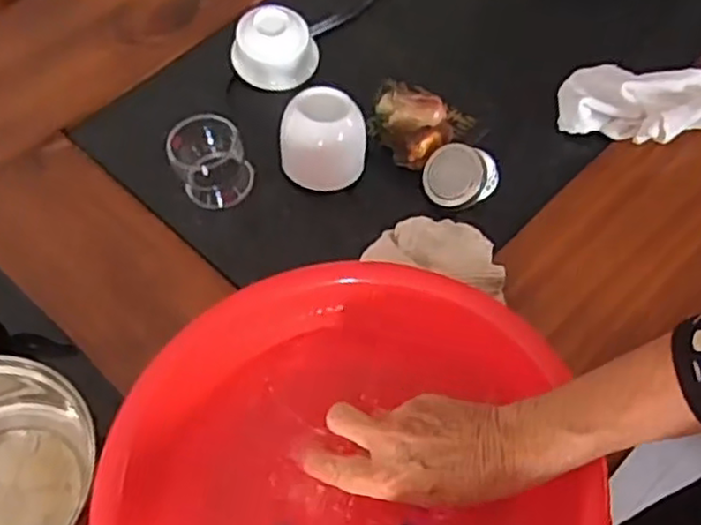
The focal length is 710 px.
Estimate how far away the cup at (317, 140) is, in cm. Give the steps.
Edges: (323, 86), (323, 194)
Physical size ≈ 9.7 cm
Size in pixels = 194 - 86 = 108 px
Distance = focal length · physical size / size in pixels = 710 · 9.7 / 108 = 63.8 cm
